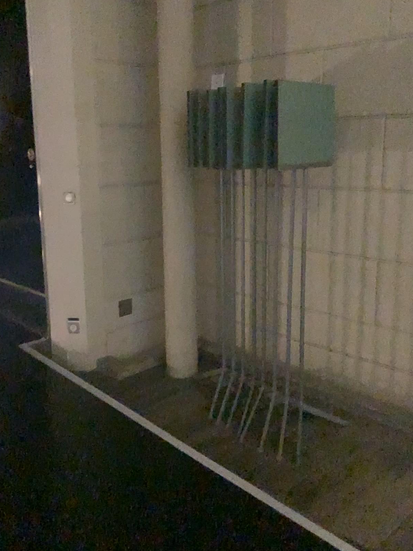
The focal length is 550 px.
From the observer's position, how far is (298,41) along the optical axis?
3257 millimetres

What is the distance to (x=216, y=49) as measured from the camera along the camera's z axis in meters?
3.72

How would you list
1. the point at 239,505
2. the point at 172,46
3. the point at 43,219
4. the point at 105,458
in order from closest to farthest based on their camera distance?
1. the point at 239,505
2. the point at 105,458
3. the point at 172,46
4. the point at 43,219

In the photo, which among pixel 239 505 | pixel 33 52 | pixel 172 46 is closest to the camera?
pixel 239 505

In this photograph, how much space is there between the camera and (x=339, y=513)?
2.34 m

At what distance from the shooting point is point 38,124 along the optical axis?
11.6 ft

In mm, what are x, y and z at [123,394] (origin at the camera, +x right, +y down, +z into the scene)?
(-507, 724, 3370)

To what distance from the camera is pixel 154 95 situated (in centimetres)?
355

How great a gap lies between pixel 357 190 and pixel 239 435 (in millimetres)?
1528

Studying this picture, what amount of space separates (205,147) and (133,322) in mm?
1605

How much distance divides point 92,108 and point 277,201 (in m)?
1.34

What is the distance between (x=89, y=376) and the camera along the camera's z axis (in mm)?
3566

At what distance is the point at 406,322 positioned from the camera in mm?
3114

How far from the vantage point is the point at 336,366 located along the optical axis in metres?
3.52

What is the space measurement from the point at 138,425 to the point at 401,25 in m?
2.49

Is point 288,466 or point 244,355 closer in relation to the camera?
point 288,466

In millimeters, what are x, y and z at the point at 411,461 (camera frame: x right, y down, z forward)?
(990, 895, 2716)

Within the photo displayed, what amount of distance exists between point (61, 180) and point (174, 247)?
2.87ft

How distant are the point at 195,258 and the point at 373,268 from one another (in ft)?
4.05

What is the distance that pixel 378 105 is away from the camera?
9.83 feet

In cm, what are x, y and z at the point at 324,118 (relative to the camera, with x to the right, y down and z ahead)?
(60, -79, 276)

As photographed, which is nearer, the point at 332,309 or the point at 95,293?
the point at 332,309

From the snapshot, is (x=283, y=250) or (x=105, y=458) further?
(x=283, y=250)
